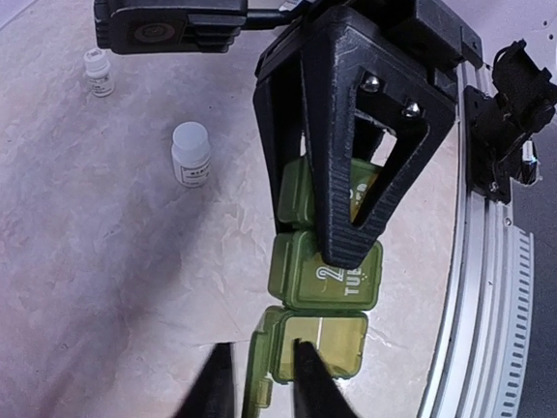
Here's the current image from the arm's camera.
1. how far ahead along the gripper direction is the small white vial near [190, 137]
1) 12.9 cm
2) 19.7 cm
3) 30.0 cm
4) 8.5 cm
2)
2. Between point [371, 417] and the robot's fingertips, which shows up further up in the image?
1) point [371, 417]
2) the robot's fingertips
2)
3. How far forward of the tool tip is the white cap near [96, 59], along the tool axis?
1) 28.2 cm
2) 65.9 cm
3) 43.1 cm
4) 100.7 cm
1)
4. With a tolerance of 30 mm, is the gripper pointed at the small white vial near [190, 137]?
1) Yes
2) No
2)
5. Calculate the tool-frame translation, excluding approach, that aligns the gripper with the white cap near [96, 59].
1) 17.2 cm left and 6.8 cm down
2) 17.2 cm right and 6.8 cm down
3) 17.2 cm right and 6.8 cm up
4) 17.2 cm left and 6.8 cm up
4)
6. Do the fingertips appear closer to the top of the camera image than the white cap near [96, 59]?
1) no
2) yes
1)
